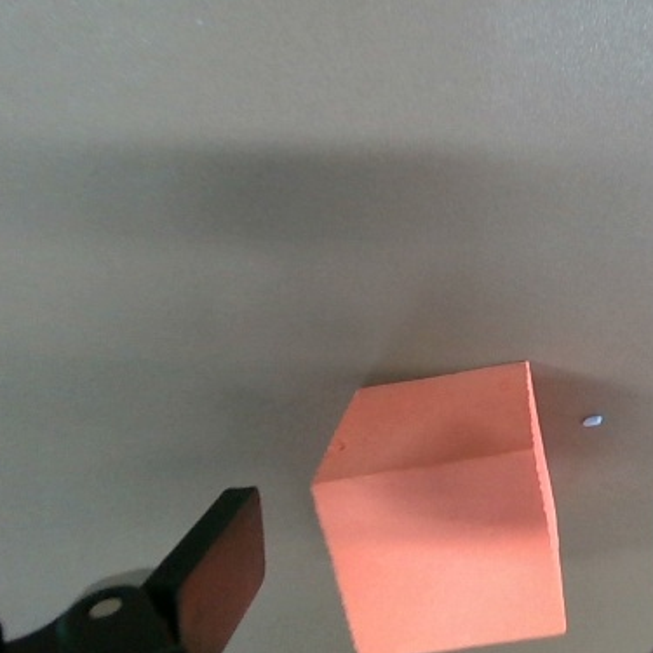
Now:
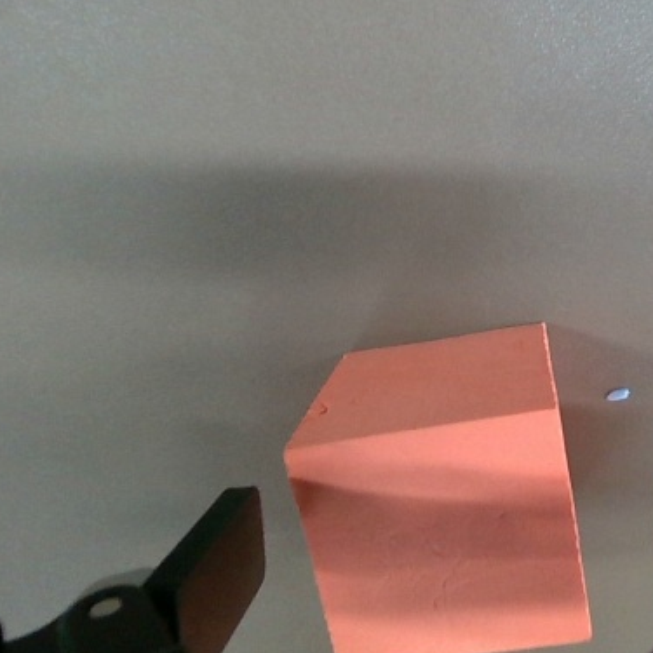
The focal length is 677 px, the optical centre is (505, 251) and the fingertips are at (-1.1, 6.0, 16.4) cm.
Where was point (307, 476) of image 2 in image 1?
[330, 505]
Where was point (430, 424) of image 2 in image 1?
[431, 462]
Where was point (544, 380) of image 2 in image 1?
[525, 420]
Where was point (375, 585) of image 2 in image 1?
[387, 592]
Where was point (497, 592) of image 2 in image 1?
[487, 595]
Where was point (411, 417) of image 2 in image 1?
[415, 454]
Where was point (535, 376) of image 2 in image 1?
[518, 416]
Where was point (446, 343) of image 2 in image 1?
[443, 381]
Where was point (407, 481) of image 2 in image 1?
[413, 509]
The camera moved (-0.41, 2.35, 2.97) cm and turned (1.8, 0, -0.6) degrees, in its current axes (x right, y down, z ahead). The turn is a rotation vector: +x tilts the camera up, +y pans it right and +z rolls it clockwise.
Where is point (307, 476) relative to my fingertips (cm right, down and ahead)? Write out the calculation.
Match in image 1: (330, 505)
Lens distortion: small
Without the rotation = (330, 505) rotated by (-1.8, 0, 0.6) degrees = (325, 528)
Disparity in y = 528 - 476 = 52 px
Pixels from centre = 528 - 251 = 277 px
Depth = (focal length · move down - pixels from centre · move ahead) / disparity = (677 · 2.35 - 277 · 2.97) / 52 = (1590.95 - 822.69) / 52 = 768.26 / 52 = 14.8 cm
Right of the camera = (x - centre x) · depth / focal length = (307 - 505) · 14.8 / 677 = -4.3 cm
Down from the camera = (y - centre y) · depth / focal length = (476 - 251) · 14.8 / 677 = 4.9 cm
Offset = (right, down, depth) - fingertips = (-4.3, 4.9, 14.8) - (-1.1, 6.0, 16.4) = (-3.2, -1.1, -1.6) cm
If I closed now, would that point be between the fingertips? maybe
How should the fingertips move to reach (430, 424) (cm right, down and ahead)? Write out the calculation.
Match in image 1: (431, 462)
Lens distortion: small
Without the rotation = (431, 462) rotated by (-1.8, 0, 0.6) degrees = (428, 485)
Disparity in y = 485 - 424 = 61 px
Pixels from centre = 485 - 251 = 234 px
Depth = (focal length · move down - pixels from centre · move ahead) / disparity = (677 · 2.35 - 234 · 2.97) / 61 = (1590.95 - 694.98) / 61 = 895.97 / 61 = 14.7 cm
Right of the camera = (x - centre x) · depth / focal length = (430 - 505) · 14.7 / 677 = -1.6 cm
Down from the camera = (y - centre y) · depth / focal length = (424 - 251) · 14.7 / 677 = 3.8 cm
Offset = (right, down, depth) - fingertips = (-1.6, 3.8, 14.7) - (-1.1, 6.0, 16.4) = (-0.5, -2.2, -1.7) cm
If I closed now, would that point be between the fingertips? no
